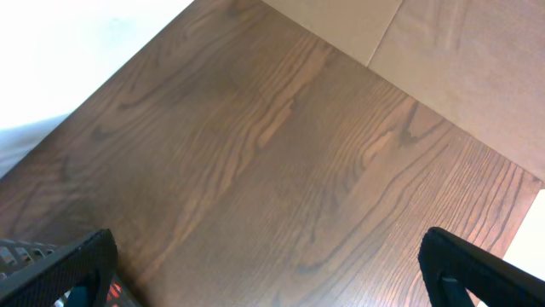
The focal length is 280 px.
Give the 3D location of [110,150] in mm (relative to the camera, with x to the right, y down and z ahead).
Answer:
(-315, -3, 542)

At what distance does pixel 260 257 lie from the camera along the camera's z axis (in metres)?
0.482

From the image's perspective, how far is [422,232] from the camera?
1.606 ft

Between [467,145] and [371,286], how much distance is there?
0.328 meters

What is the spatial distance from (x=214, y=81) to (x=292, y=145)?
21.5cm

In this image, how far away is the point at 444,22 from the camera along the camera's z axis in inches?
15.89

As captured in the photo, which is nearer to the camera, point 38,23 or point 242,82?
point 38,23

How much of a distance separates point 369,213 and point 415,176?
116 mm

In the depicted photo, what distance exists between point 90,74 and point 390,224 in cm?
64.3

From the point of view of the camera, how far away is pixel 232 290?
0.468 m

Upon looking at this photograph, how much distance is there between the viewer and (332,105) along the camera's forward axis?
56.1 centimetres

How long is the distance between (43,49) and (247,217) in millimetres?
441

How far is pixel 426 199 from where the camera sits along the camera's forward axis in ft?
1.658

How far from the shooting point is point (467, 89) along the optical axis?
0.467 metres

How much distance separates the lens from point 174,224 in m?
0.500

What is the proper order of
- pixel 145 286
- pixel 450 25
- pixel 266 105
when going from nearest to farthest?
pixel 450 25
pixel 145 286
pixel 266 105

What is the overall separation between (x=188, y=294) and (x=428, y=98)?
573 millimetres

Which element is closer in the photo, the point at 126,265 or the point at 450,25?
the point at 450,25

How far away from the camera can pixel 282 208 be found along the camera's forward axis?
505mm

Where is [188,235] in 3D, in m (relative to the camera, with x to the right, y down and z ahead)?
(-0.146, 0.150, 0.494)

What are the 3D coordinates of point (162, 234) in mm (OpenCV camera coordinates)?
(-194, 147, 495)

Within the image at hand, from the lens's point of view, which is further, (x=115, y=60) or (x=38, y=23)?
(x=115, y=60)

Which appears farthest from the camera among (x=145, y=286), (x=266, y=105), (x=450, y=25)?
(x=266, y=105)
